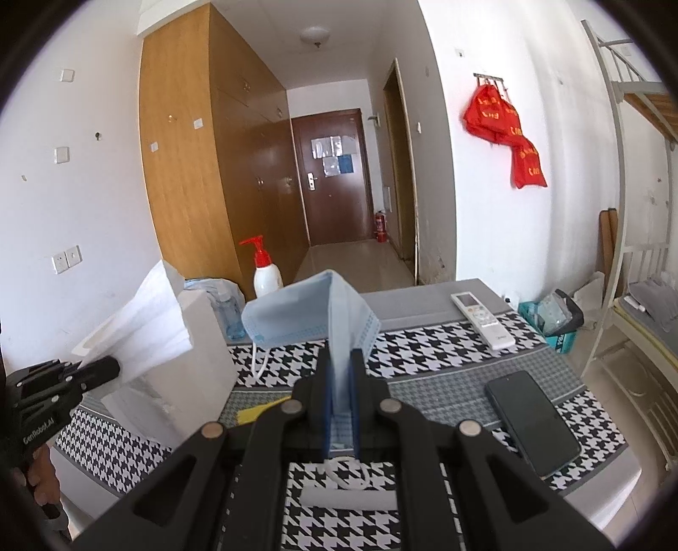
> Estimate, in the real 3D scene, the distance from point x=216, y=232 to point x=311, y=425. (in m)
1.56 m
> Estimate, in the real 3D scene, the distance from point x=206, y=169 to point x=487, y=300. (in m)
1.50 m
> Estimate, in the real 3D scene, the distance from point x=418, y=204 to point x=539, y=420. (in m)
1.94 m
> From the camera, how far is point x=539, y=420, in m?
0.21 m
